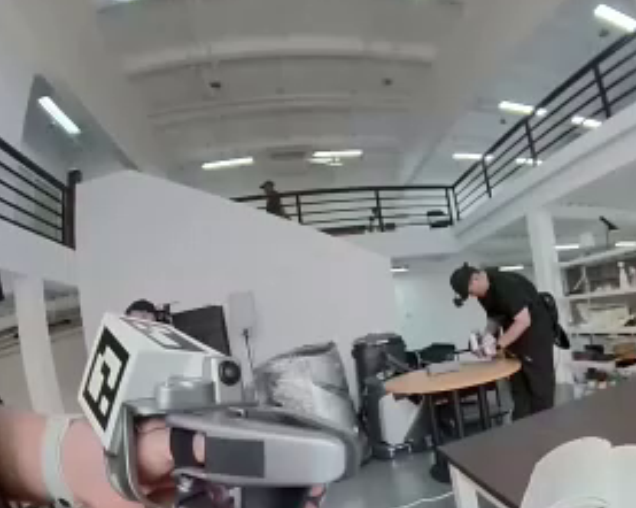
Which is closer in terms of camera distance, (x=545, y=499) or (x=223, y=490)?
(x=223, y=490)

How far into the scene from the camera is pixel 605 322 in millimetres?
2795

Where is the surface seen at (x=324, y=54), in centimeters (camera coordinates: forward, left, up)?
(561.2, 7.2, 313.9)

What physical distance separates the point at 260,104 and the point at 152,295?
13.811ft

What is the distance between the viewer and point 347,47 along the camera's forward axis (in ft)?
18.057

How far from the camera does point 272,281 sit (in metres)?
4.445

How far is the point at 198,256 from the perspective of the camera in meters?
4.417

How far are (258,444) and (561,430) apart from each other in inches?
37.06

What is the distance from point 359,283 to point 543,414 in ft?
12.193

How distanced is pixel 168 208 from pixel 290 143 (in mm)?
4370

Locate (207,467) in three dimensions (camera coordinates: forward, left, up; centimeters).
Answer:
(16.9, 6.6, -10.6)

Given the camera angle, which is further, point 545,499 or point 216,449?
point 545,499

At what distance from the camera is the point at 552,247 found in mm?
3695

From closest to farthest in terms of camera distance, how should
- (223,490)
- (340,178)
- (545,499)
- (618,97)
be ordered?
1. (223,490)
2. (545,499)
3. (618,97)
4. (340,178)

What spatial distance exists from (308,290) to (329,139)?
199.16 inches

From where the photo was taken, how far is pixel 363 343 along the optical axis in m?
3.538

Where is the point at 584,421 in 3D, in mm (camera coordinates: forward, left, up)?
(697, -738, -458)

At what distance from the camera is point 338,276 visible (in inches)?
179.26

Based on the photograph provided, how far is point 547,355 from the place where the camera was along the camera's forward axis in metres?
2.017

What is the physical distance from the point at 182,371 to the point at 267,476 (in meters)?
0.102

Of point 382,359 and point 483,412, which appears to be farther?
point 382,359

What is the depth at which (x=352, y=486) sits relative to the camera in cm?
225.8

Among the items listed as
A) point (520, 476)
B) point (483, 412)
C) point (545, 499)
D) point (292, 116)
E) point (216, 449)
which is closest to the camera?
point (216, 449)
